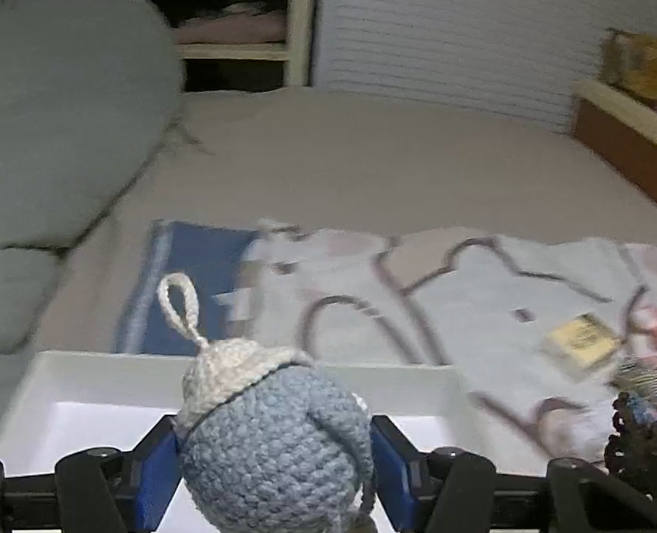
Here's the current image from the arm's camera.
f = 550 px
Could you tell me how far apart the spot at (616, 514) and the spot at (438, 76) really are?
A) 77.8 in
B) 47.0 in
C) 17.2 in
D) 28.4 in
B

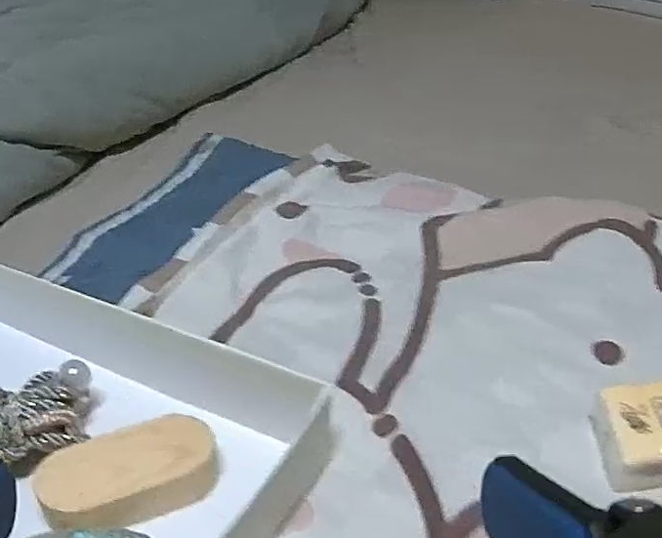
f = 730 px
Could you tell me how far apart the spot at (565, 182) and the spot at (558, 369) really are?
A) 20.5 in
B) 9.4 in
B

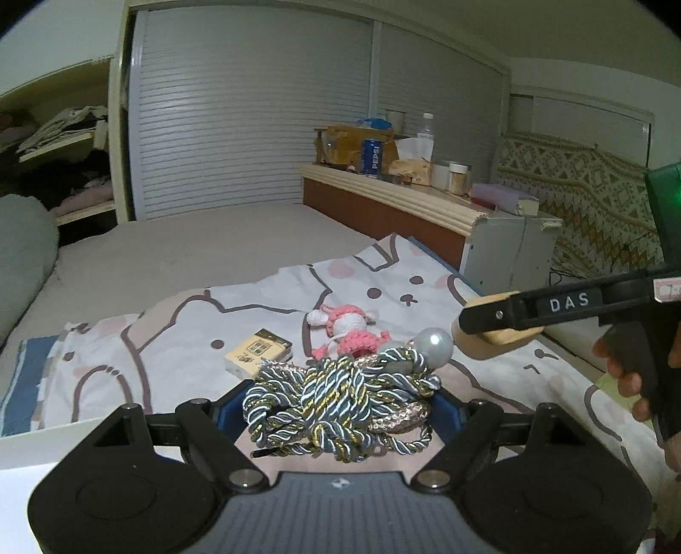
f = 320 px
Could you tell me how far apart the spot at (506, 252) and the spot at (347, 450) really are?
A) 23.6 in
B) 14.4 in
A

